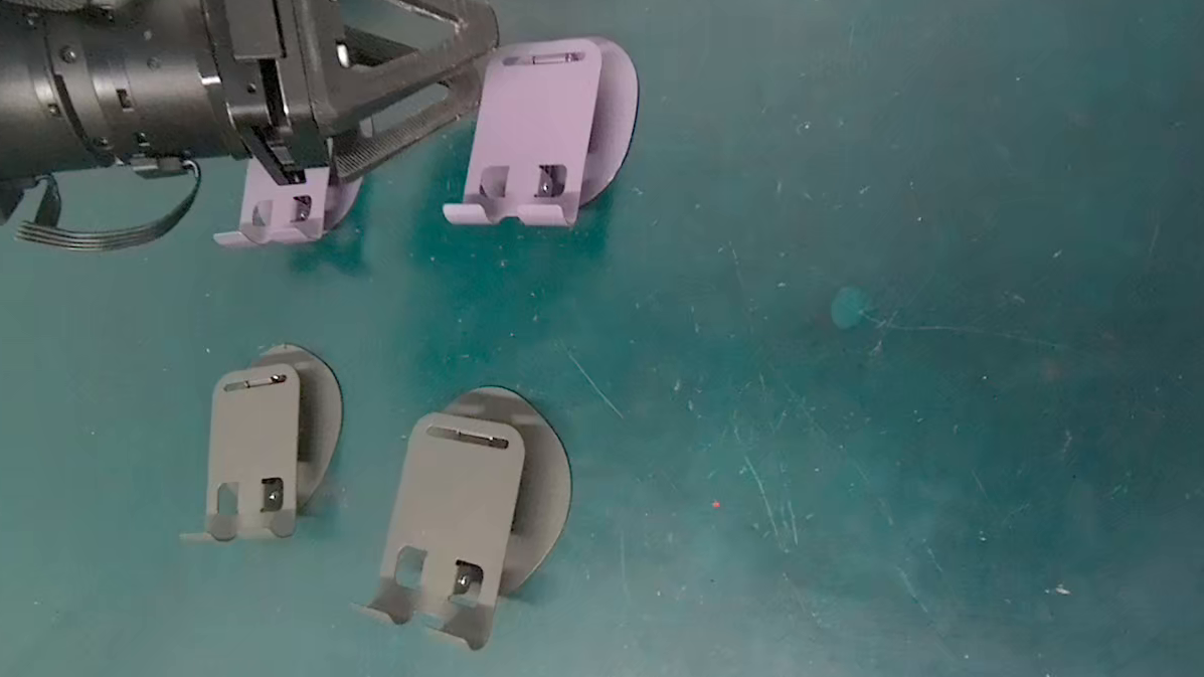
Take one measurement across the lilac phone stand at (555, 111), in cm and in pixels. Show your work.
Physical size ≈ 8.6 cm
Edge pixels: (523, 222), (577, 38)
Size in pixels = √((577 - 523)² + (222 - 38)²) = 192 px
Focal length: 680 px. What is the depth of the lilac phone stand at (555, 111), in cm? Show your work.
Distance from the camera = focal length · physical size / size in pixels = 680 · 8.6 / 192 = 30.5 cm
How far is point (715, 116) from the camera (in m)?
0.29
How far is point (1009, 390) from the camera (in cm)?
22.5
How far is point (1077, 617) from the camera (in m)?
0.21
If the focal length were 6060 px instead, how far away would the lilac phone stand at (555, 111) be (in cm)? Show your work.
Distance from the camera = focal length · physical size / size in pixels = 6060 · 8.6 / 192 = 271.4 cm
